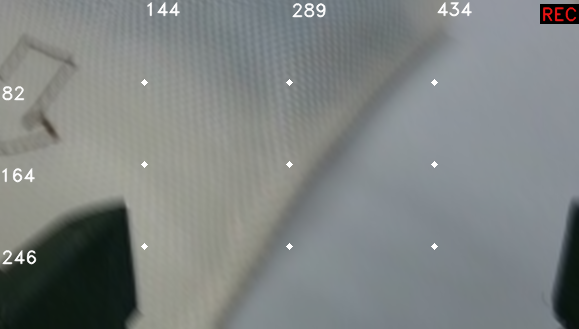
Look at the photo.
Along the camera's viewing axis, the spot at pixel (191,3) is two hundred fifty-three millimetres out.
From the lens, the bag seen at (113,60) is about two hundred forty-four millimetres away.
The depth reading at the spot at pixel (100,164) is two hundred eighteen millimetres.
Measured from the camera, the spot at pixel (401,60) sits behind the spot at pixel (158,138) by forty-one millimetres.
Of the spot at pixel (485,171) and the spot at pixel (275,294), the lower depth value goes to the spot at pixel (275,294).
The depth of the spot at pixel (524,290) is one hundred ninety-four millimetres.
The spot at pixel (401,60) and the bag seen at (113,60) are one hundred fifty millimetres apart.
